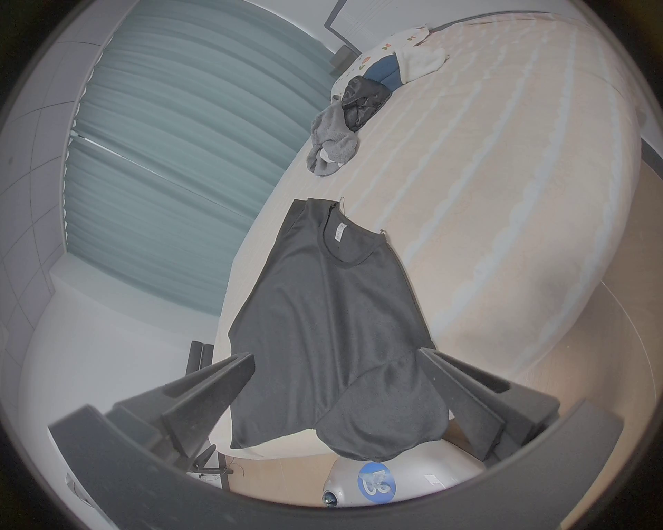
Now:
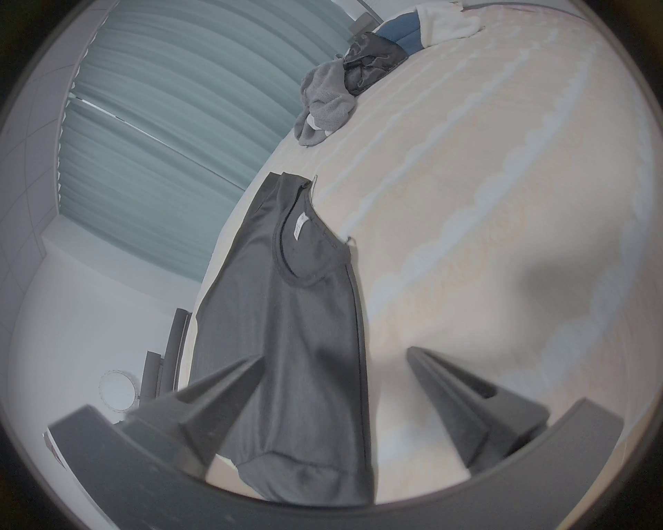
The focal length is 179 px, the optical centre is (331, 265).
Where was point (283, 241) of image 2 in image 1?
[327, 245]
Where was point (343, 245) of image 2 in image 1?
[379, 235]
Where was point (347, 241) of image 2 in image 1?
[381, 232]
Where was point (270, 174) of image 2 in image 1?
[295, 201]
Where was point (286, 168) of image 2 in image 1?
[307, 194]
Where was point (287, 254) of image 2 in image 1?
[334, 251]
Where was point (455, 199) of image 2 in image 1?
[438, 198]
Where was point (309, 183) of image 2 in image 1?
[337, 203]
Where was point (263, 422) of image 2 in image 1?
[344, 364]
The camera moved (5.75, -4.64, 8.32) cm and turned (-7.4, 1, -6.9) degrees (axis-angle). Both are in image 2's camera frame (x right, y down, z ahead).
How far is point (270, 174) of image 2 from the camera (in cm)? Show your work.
Match in image 1: (295, 201)
Lens distortion: too large to triangulate
Depth ≈ 37.8 cm
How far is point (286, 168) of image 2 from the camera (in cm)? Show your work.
Match in image 1: (307, 194)
Lens distortion: too large to triangulate
Depth ≈ 43.3 cm
